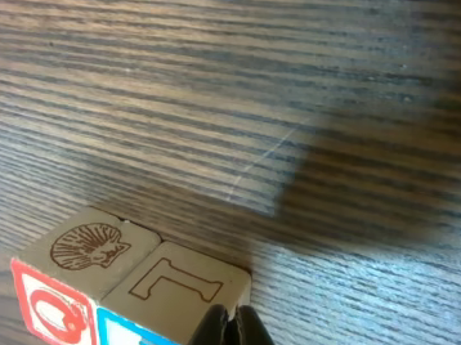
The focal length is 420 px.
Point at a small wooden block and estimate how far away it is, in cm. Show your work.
Position in the image: (76, 261)
Edges: (45, 340), (104, 212)
Size in the image = √((104 - 45)² + (340 - 212)²) = 141 px
Real size ≈ 3.9 cm
Distance from the camera = focal length × real size / size in the image = 420 × 3.9 / 141 = 11.6 cm
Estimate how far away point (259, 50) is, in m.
0.09
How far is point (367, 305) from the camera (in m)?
0.10
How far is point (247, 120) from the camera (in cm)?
9.6
